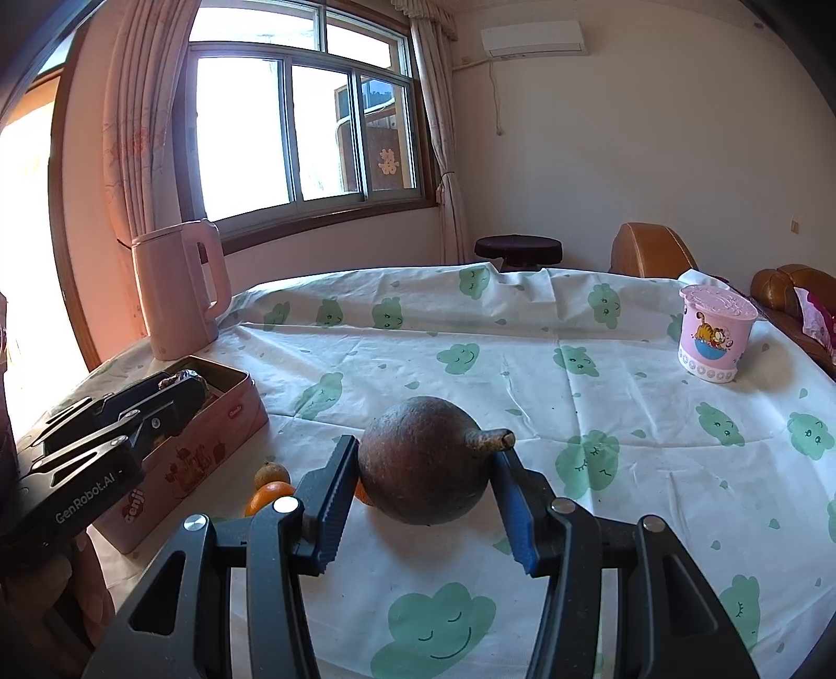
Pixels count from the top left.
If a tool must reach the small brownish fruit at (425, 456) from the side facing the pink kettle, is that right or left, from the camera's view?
left
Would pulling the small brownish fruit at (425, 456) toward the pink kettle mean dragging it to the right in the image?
no
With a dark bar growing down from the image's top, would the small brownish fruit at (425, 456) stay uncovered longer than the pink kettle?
yes
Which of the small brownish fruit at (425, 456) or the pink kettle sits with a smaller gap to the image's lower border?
the small brownish fruit
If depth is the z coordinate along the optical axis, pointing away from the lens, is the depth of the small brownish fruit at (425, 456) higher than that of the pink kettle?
no
